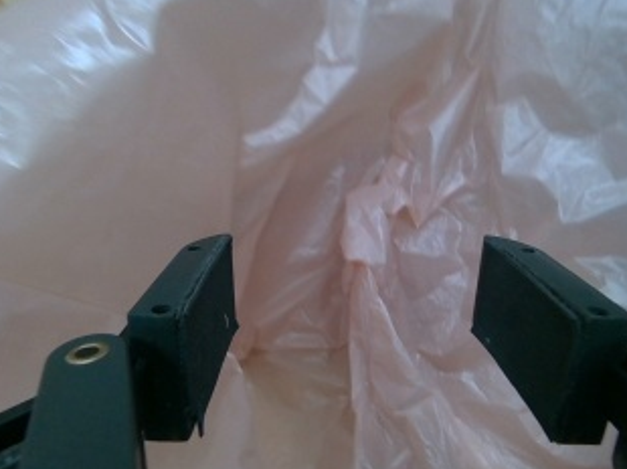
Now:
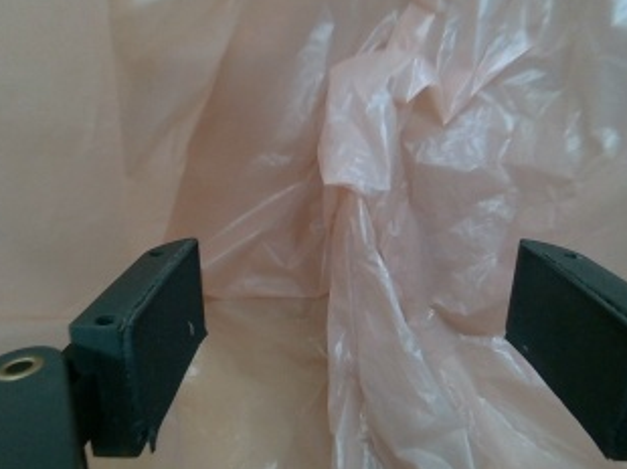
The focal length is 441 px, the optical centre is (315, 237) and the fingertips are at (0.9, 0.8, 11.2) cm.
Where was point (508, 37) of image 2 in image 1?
[452, 175]
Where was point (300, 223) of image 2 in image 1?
[325, 296]
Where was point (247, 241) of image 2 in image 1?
[288, 308]
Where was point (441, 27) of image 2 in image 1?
[412, 169]
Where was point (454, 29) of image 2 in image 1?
[419, 170]
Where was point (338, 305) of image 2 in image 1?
[356, 335]
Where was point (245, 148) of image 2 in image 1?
[288, 244]
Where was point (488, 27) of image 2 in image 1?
[438, 170]
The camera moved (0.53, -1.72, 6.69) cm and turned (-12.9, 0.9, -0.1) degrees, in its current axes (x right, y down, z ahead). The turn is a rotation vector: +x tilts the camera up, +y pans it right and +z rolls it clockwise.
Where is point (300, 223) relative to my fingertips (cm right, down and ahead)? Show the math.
Match in image 1: (325, 296)
Lens distortion: small
With the camera's turn undone = (325, 296) rotated by (12.9, -0.9, 0.1) degrees = (318, 196)
Shift in y = 196 - 223 = -27 px
Pixels from centre = 196 - 237 = -41 px
Depth = (focal length * move down - pixels from centre * move ahead) / shift = (441 * (-1.72) - (-41) * 6.69) / (-27) = (-758.52 - (-274.29)) / (-27) = -484.23 / (-27) = 17.9 cm
Right of the camera = (x - centre x) * depth / focal length = (300 - 315) * 17.9 / 441 = -0.6 cm
Down from the camera = (y - centre y) * depth / focal length = (223 - 237) * 17.9 / 441 = -0.6 cm
Offset = (right, down, depth) - fingertips = (-0.6, -0.6, 17.9) - (0.9, 0.8, 11.2) = (-1.5, -1.4, 6.7) cm
Between the fingers? no
